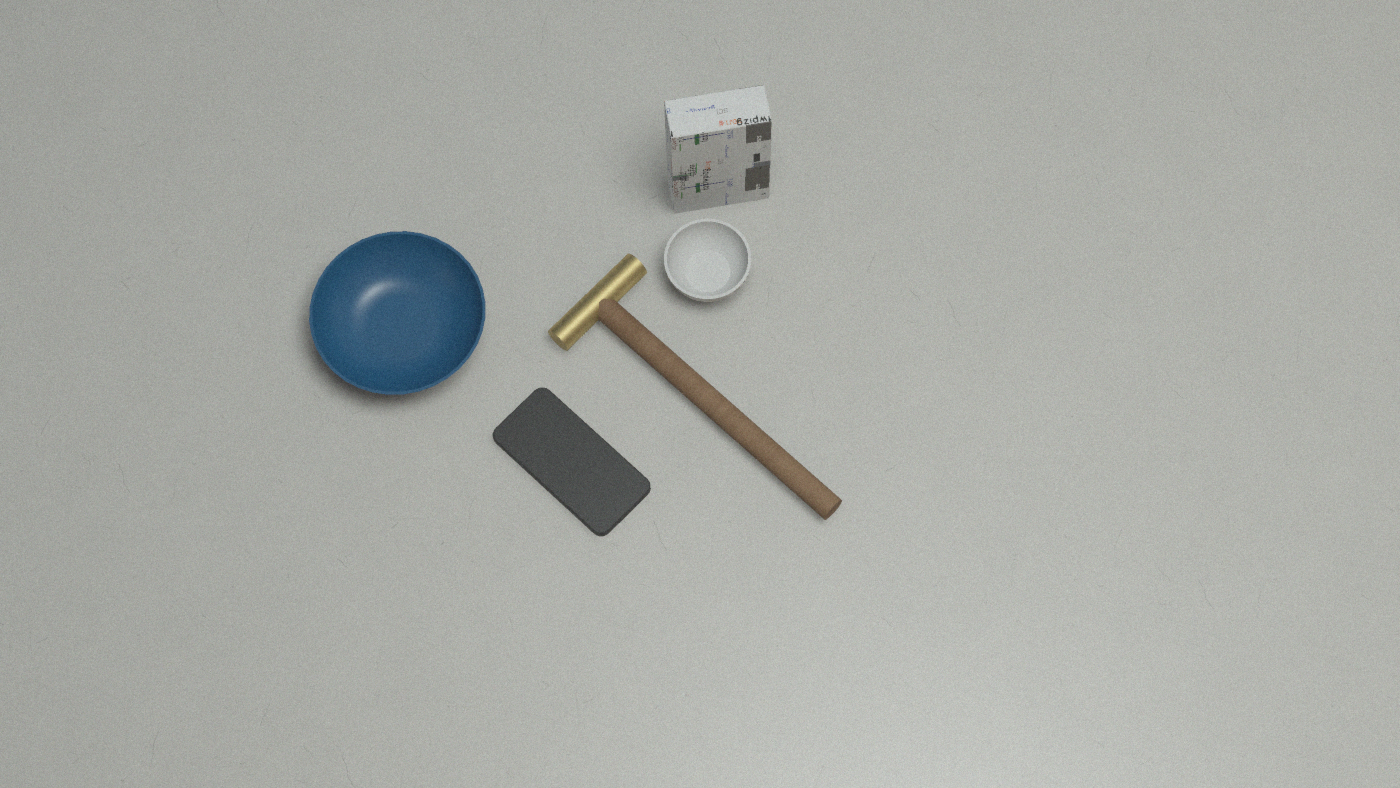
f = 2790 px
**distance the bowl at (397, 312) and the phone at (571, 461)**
roughly 0.23 metres

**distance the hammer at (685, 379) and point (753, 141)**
roughly 0.23 metres

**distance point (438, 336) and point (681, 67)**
roughly 0.37 metres

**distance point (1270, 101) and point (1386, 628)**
roughly 0.55 metres

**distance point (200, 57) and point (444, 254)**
roughly 0.34 metres

